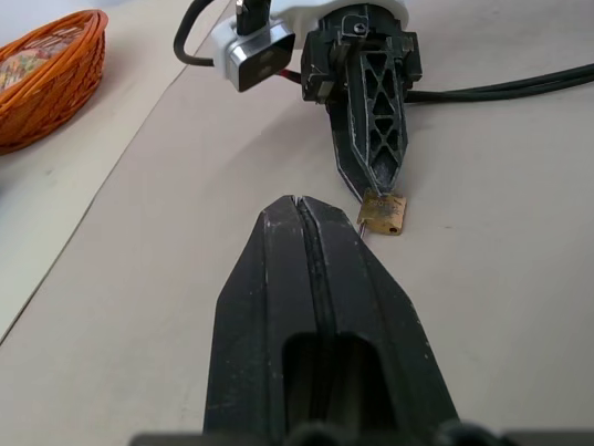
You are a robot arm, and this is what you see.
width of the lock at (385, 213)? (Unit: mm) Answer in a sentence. I'd put it at 22 mm.
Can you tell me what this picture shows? Two black robot grippers face each other over a pale surface, the far one touching a small brass-coloured object, with an orange container at the upper left.
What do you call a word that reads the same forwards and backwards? A word that reads the same in both directions is called a palindrome.
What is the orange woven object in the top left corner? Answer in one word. Basket
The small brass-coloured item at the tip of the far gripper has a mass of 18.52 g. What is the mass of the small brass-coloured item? The small brass-coloured item has a mass of 18.52 g.
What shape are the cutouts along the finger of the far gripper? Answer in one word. Triangles
